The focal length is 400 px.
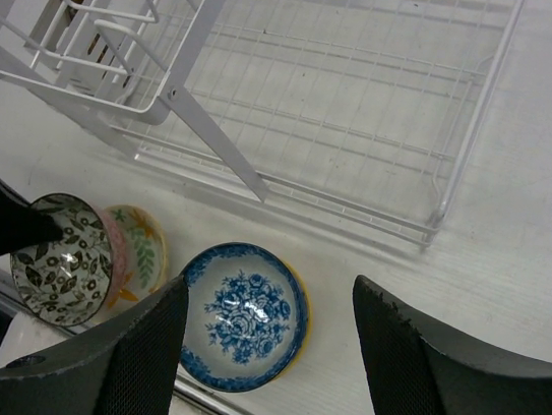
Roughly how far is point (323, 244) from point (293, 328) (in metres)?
0.103

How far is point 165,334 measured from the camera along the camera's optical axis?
0.116 meters

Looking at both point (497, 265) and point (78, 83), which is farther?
point (78, 83)

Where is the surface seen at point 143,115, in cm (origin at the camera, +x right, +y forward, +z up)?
(-6.4, 19.4, 4.4)

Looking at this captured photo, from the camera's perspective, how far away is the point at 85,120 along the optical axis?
356mm

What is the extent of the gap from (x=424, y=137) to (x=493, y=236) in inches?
4.63

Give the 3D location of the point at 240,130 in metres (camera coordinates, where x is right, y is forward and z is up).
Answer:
(-0.041, 0.463, 0.087)

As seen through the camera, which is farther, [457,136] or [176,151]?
[176,151]

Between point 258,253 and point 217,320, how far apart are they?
3.28 inches

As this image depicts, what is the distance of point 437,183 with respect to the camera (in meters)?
0.394

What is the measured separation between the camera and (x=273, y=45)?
0.486 m

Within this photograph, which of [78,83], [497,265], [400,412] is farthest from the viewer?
[78,83]

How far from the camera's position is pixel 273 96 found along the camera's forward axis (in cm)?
46.6

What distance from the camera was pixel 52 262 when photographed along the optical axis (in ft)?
1.254

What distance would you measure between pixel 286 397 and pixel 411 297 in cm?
15.1

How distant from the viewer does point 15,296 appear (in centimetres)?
47.1

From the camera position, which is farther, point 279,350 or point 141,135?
point 141,135

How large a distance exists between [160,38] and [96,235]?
290mm

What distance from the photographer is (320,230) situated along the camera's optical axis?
1.341 feet

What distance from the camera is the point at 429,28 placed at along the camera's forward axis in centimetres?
44.1

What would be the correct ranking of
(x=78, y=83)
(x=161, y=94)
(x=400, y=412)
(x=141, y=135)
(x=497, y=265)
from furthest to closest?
(x=78, y=83), (x=141, y=135), (x=497, y=265), (x=161, y=94), (x=400, y=412)

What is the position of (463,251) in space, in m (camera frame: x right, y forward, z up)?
(0.174, 0.370, -0.041)

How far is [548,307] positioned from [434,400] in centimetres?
34.3
